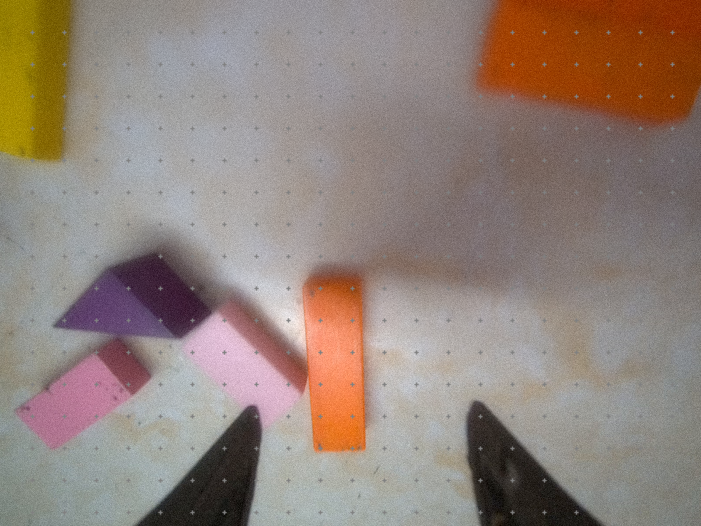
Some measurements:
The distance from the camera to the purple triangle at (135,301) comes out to thirteen centimetres.
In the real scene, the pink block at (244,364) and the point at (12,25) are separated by seventeen centimetres, point to point.
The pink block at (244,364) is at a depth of fifteen centimetres.
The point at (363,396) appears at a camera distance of sixteen centimetres.
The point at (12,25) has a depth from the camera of twelve centimetres.
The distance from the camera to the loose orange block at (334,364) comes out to fifteen centimetres.
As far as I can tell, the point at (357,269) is sixteen centimetres from the camera.
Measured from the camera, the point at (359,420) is sixteen centimetres away.
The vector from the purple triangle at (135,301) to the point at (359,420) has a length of twelve centimetres.
